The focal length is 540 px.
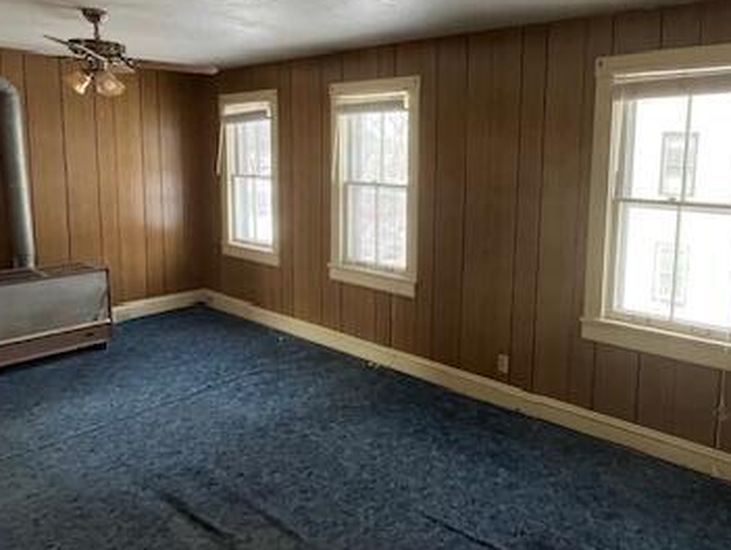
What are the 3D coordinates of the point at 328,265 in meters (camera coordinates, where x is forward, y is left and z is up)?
(4.74, 0.27, 0.11)

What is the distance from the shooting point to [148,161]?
18.5ft

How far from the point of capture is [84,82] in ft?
11.5

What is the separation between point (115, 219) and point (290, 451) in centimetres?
340

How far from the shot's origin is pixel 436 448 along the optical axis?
10.3 ft

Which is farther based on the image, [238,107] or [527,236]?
[238,107]

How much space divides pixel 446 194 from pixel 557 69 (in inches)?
44.6

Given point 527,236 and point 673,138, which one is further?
point 527,236

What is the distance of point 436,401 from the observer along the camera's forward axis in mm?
3745

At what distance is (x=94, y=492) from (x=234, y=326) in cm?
260

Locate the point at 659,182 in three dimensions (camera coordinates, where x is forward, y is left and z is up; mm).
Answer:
(2727, -1618, 509)

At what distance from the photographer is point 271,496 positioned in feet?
9.19

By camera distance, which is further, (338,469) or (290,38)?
(290,38)

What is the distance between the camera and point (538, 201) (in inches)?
127

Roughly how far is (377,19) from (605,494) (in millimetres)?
2911

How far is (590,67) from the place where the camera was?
112 inches

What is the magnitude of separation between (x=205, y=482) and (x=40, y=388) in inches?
75.0

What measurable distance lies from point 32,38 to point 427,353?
3.72 meters

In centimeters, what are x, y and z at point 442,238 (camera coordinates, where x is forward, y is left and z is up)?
(383, -58, 28)

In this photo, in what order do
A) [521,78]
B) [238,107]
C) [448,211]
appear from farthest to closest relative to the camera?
[238,107], [448,211], [521,78]

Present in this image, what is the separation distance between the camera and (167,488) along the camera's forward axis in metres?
2.92

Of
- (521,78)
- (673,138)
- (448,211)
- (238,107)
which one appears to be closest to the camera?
(673,138)

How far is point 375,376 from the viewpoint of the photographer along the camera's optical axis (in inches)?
165
